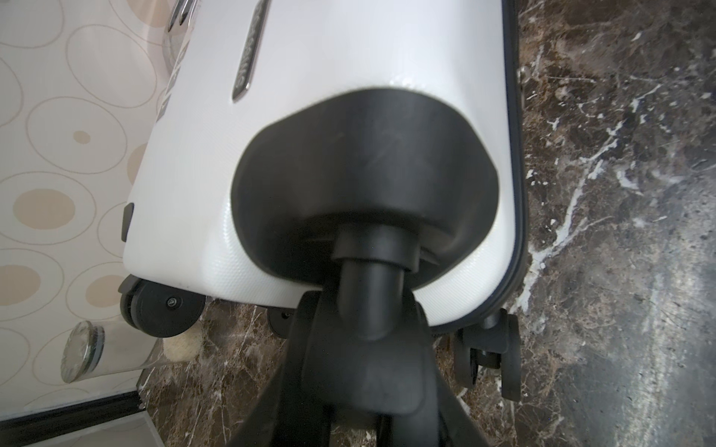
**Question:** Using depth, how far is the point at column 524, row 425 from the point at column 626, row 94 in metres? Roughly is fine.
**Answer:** 0.31

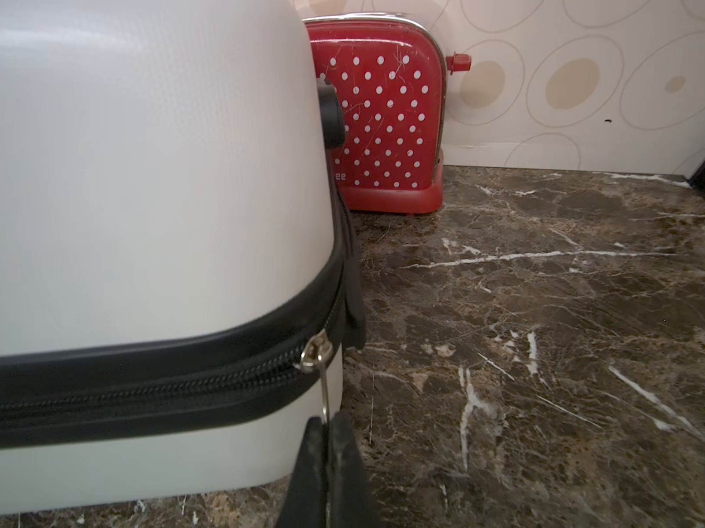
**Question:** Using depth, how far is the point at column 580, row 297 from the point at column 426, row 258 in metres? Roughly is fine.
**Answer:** 0.14

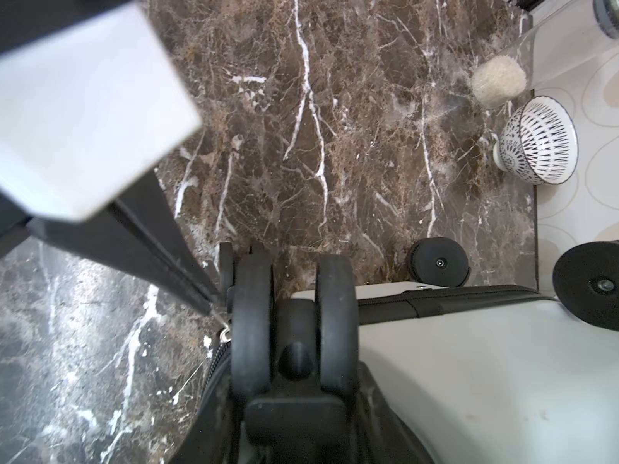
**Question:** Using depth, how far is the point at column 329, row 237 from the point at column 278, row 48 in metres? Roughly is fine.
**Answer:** 0.22

